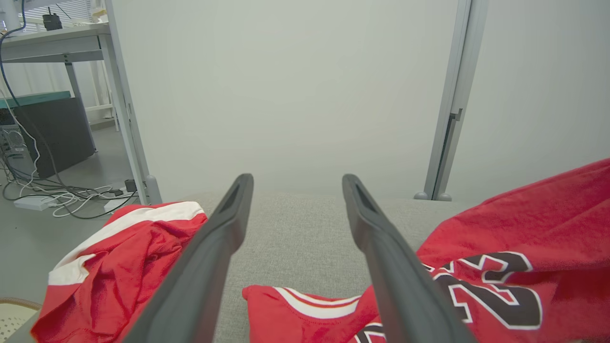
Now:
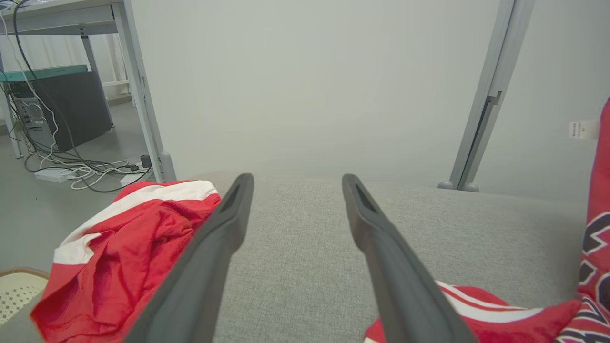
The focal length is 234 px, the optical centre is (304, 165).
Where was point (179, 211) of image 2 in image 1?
[169, 230]
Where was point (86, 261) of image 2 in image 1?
[81, 280]
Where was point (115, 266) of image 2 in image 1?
[110, 283]
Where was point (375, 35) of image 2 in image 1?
[347, 63]
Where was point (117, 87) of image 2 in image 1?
[100, 111]
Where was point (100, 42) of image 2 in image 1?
[84, 68]
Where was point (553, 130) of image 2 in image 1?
[511, 141]
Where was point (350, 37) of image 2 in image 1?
[324, 65]
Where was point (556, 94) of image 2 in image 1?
[510, 109]
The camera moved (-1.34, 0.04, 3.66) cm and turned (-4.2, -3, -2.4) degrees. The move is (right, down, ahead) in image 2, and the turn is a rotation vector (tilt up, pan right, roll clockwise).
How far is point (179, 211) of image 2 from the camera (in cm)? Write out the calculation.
Match in image 1: (169, 230)
Lens distortion: small
With the camera's turn undone = (169, 230) rotated by (4.2, 3, 2.4) degrees = (185, 205)
Shift in x = 185 − 179 = 6 px, too small to triangulate
Estimated depth ≈ 27.2 cm
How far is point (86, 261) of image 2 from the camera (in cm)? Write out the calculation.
Match in image 1: (81, 280)
Lens distortion: too large to triangulate
Estimated depth ≈ 22.4 cm
